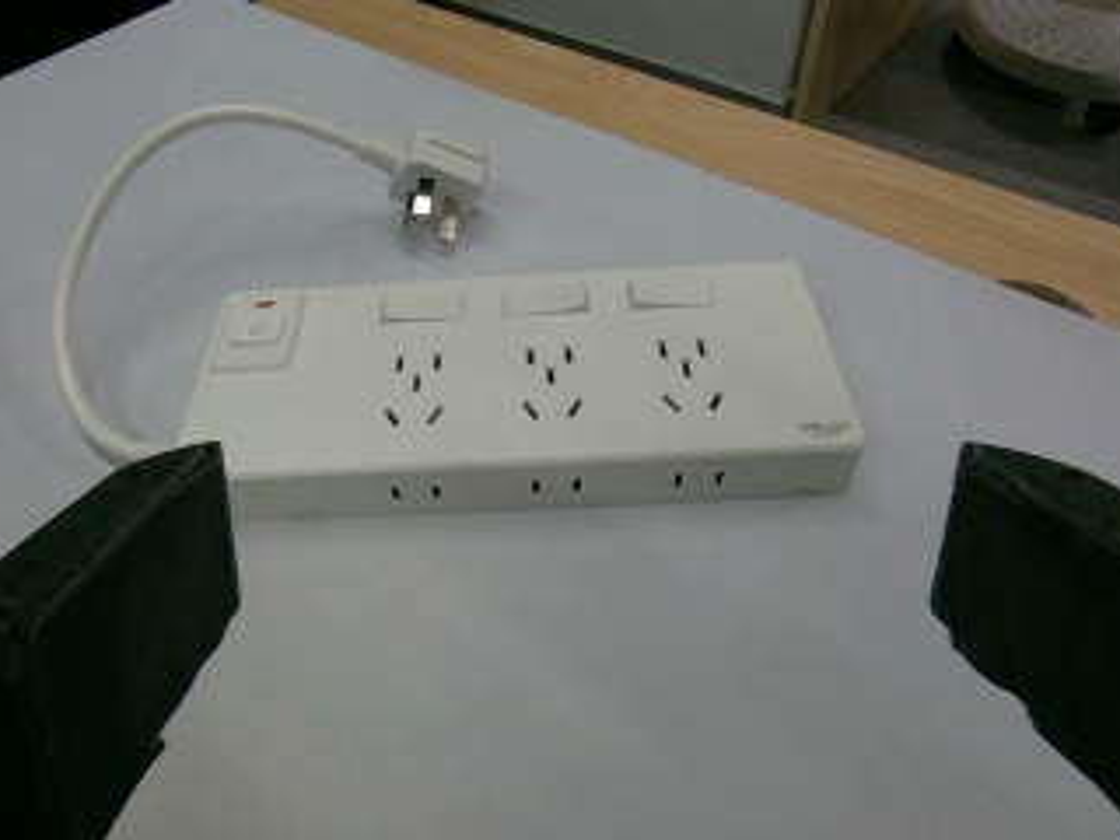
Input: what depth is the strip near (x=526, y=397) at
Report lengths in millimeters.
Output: Maybe 243 mm.
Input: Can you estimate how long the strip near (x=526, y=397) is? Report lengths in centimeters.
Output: It's about 21.2 cm long.
